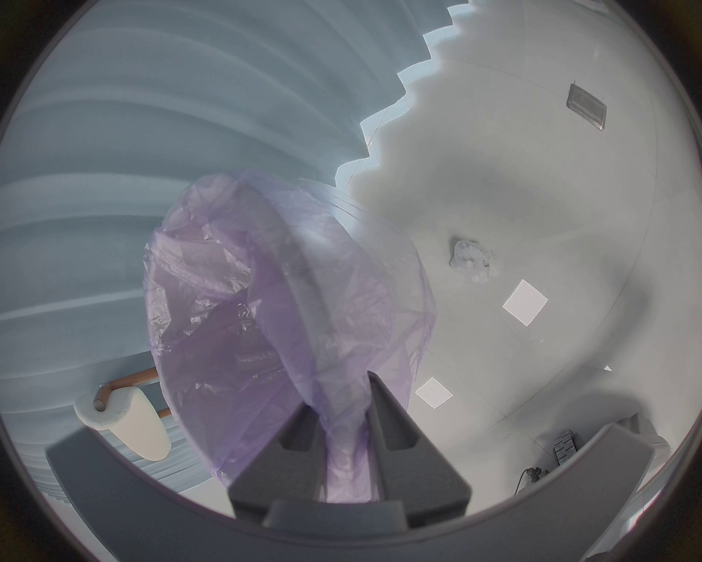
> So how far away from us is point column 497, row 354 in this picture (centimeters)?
39.4 cm.
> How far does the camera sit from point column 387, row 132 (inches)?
18.9 in.
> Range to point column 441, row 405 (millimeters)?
492 mm.
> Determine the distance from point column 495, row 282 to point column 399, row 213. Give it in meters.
0.308 m.
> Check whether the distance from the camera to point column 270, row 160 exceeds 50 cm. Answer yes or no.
No.
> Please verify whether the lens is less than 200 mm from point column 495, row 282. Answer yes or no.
No.
